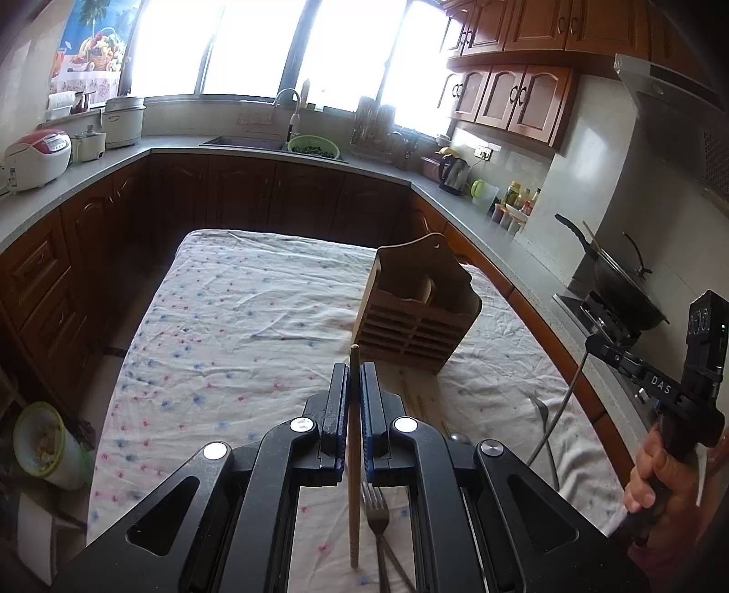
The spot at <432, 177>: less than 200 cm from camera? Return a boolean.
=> True
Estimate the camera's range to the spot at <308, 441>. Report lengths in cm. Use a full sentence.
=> The estimated depth of the spot at <308, 441> from the camera is 7.0 cm.
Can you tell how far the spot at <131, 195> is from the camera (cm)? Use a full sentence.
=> Measured from the camera, the spot at <131, 195> is 97.9 cm away.
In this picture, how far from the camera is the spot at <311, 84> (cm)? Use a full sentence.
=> The estimated depth of the spot at <311, 84> from the camera is 146.6 cm.
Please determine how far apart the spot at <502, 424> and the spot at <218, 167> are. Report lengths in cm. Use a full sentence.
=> The straight-line distance between the spot at <502, 424> and the spot at <218, 167> is 149.0 cm.
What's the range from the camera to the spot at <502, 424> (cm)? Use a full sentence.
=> In camera coordinates, the spot at <502, 424> has a depth of 35.2 cm.
